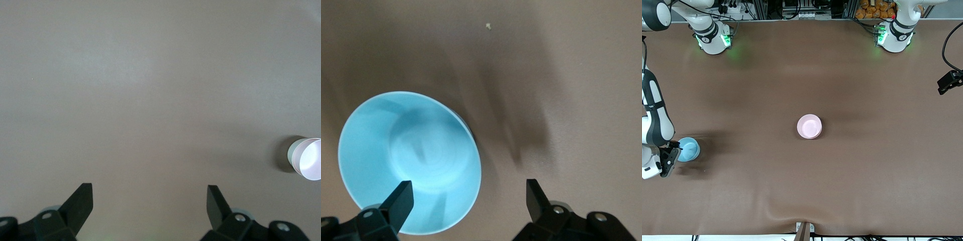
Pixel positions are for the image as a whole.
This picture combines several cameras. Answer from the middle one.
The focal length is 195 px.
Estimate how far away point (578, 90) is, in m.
0.165
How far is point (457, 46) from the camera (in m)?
0.173
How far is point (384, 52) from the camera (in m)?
0.183
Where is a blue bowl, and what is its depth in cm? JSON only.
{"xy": [410, 162], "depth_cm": 19.2}
